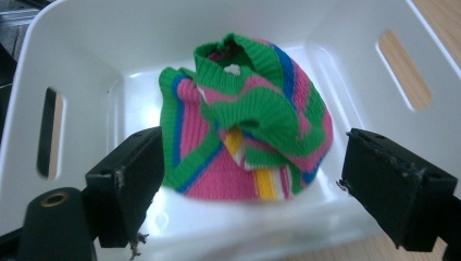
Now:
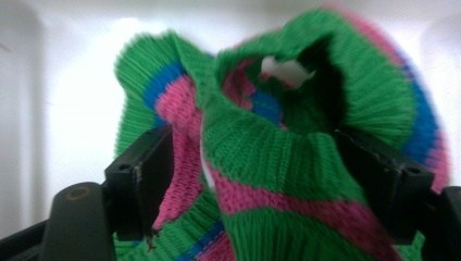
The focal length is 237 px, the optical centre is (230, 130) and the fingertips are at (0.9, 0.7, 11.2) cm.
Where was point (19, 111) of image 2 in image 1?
[114, 118]
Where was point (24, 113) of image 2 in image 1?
[116, 118]
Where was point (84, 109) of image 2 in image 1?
[144, 112]
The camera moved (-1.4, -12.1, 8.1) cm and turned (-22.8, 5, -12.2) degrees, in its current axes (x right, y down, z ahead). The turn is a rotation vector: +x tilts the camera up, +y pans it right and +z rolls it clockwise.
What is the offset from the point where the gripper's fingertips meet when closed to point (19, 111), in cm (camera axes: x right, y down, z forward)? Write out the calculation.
Same point in image 1: (114, 118)
Lens distortion: small
With the camera's turn undone = (114, 118) rotated by (22.8, -5, 12.2) degrees = (86, -20)
Disparity in y = -20 − 111 = -131 px
Pixels from centre = -20 − 130 = -150 px
Depth = (focal length × move down − pixels from centre × move ahead) / disparity = (237 × (-12.1) − (-150) × 8.1) / (-131) = (-2867.7 − (-1215)) / (-131) = -1652.7 / (-131) = 12.6 cm
Right of the camera = (x − centre x) × depth / focal length = (19 − 230) × 12.6 / 237 = -11.2 cm
Down from the camera = (y − centre y) × depth / focal length = (111 − 130) × 12.6 / 237 = -1.0 cm
From the fingertips = (right, down, depth) − fingertips = (-11.2, -1.0, 12.6) − (0.9, 0.7, 11.2) = (-12.1, -1.7, 1.4) cm
Between the fingers? no
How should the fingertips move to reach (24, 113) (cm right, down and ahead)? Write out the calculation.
Same point in image 1: (116, 118)
Lens distortion: small
With the camera's turn undone = (116, 118) rotated by (22.8, -5, 12.2) degrees = (89, -20)
Disparity in y = -20 − 113 = -133 px
Pixels from centre = -20 − 130 = -150 px
Depth = (focal length × move down − pixels from centre × move ahead) / disparity = (237 × (-12.1) − (-150) × 8.1) / (-133) = (-2867.7 − (-1215)) / (-133) = -1652.7 / (-133) = 12.4 cm
Right of the camera = (x − centre x) × depth / focal length = (24 − 230) × 12.4 / 237 = -10.8 cm
Down from the camera = (y − centre y) × depth / focal length = (113 − 130) × 12.4 / 237 = -0.9 cm
From the fingertips = (right, down, depth) − fingertips = (-10.8, -0.9, 12.4) − (0.9, 0.7, 11.2) = (-11.7, -1.6, 1.2) cm
Between the fingers? no
